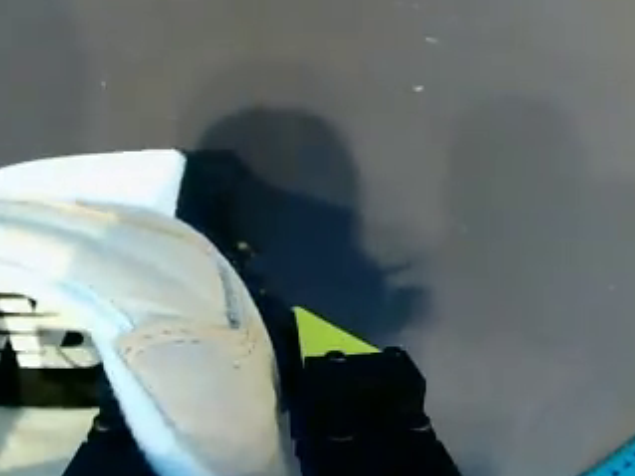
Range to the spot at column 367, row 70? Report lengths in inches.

6.2 inches.

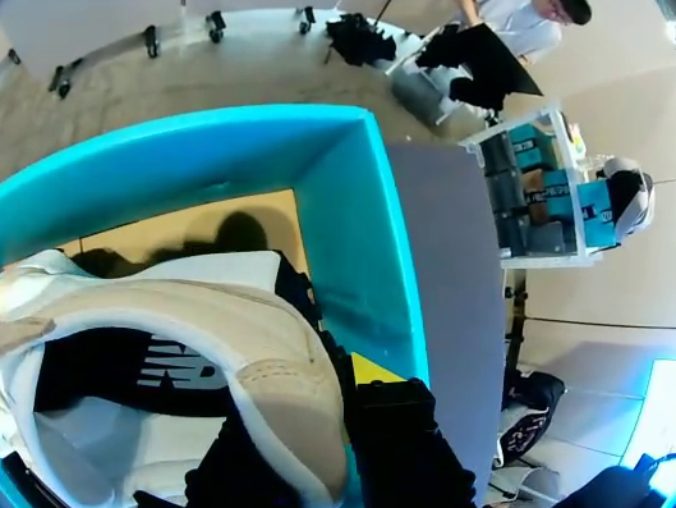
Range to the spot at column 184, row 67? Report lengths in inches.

33.4 inches.

